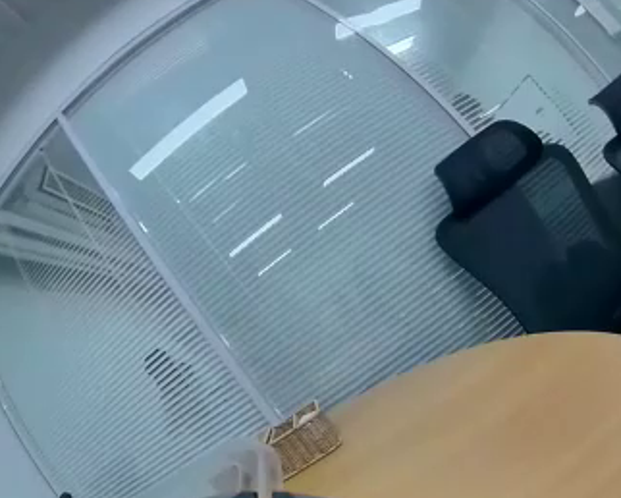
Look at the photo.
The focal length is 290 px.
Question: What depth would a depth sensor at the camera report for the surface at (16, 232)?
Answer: Approx. 99.0 centimetres

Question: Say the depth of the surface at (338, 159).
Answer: Approx. 102.4 centimetres

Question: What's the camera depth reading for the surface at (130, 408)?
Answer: Approx. 80.7 centimetres

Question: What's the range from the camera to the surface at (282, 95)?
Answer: Approx. 108.7 centimetres

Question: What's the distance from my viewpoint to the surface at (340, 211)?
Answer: Approx. 98.0 centimetres

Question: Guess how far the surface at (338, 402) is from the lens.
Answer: Approx. 83.2 centimetres

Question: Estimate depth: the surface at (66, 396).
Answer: Approx. 81.0 centimetres

